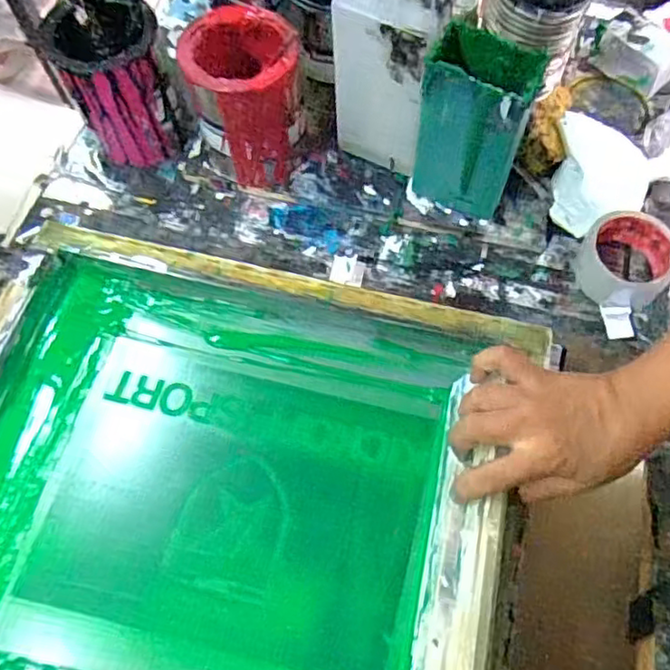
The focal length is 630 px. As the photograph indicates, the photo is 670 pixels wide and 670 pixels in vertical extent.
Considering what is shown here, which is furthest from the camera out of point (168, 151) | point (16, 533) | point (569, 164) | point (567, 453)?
point (168, 151)

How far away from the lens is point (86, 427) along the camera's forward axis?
603mm

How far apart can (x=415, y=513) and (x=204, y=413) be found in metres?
0.21

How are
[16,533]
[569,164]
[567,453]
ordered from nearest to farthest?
[567,453], [16,533], [569,164]

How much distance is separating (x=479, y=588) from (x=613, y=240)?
0.40 metres

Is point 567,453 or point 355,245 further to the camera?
point 355,245

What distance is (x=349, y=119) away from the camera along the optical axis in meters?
0.65

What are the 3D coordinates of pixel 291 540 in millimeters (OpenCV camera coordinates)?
(-33, 171, 554)

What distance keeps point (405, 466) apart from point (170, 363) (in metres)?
0.24

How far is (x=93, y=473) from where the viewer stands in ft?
1.92

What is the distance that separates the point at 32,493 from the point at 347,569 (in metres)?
0.28

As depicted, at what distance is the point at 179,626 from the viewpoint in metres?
0.53

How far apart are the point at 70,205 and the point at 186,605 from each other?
0.43 metres

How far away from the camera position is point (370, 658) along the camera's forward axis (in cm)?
51.2

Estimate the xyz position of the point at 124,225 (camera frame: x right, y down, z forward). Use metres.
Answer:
(-0.222, -0.120, 0.695)

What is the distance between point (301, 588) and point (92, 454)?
0.719 feet

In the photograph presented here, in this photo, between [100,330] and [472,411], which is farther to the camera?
[100,330]

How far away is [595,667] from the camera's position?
514 millimetres

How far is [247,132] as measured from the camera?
0.61m

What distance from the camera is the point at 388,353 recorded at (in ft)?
1.99

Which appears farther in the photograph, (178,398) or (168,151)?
(168,151)

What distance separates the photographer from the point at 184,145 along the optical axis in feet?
2.34

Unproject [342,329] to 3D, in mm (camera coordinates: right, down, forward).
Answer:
(10, -8, 616)
